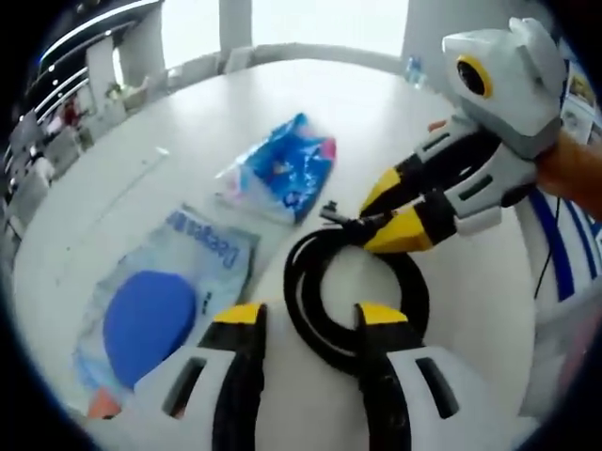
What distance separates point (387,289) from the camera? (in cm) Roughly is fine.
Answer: 13 centimeters
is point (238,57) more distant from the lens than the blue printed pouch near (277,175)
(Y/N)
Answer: Y
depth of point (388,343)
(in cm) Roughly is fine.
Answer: 7 centimeters
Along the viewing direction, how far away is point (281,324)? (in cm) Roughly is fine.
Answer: 12 centimeters
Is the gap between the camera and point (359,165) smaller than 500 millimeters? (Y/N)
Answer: Y
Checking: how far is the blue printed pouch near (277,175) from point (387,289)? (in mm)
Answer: 140 millimeters
